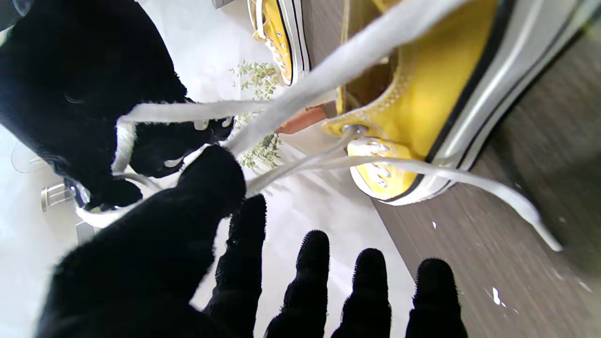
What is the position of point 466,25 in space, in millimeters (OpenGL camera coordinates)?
(47, 42, -68)

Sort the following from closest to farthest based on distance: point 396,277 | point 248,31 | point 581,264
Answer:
point 581,264
point 396,277
point 248,31

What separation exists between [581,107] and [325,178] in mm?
406

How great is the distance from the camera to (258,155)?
52.4cm

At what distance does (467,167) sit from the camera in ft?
0.450

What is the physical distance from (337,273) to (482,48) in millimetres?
422

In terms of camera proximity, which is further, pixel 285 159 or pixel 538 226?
pixel 285 159

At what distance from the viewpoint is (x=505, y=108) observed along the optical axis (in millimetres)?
100

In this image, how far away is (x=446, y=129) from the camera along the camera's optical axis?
101 mm

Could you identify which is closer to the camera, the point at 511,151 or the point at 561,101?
the point at 561,101

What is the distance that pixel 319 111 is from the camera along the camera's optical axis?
514 millimetres

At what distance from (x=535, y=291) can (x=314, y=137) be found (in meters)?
0.411

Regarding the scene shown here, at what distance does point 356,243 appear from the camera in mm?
444

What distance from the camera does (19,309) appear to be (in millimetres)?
545

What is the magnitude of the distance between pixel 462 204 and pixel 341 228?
298 mm

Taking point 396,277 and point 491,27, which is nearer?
point 491,27

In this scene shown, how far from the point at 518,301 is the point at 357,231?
30.0 cm

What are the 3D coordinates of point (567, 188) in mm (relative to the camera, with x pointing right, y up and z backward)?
(101, -2, -92)

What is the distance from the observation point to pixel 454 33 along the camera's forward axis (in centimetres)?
7.0

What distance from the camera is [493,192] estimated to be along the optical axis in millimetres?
124

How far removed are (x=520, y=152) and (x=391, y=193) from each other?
0.077 m

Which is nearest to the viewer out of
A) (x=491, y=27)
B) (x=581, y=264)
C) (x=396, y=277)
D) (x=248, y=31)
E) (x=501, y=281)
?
(x=491, y=27)

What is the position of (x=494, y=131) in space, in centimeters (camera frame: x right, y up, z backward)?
(9.2, 2.3, -11.4)
